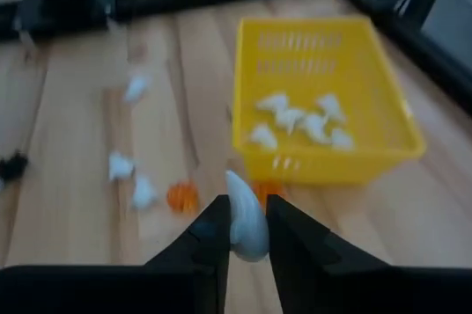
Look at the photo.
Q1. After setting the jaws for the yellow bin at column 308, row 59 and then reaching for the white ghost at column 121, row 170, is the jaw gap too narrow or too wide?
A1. Too wide

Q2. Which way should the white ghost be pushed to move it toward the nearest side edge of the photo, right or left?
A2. Left

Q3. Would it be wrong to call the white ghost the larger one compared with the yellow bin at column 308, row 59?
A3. Yes

